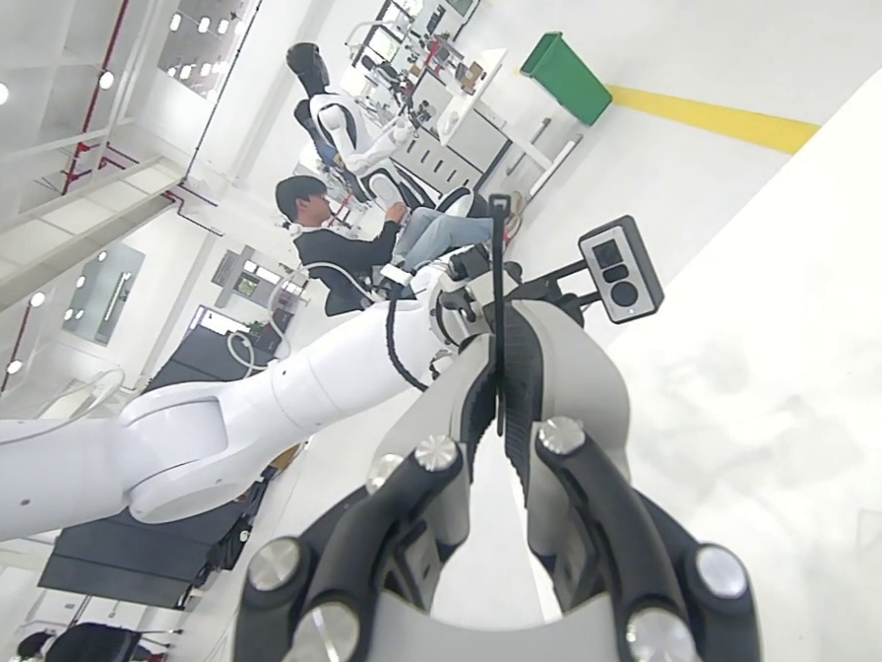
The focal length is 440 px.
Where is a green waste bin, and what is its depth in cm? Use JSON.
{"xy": [553, 66], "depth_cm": 226.8}
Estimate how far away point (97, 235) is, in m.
5.336
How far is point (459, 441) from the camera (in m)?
0.091
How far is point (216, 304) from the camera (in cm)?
594.8
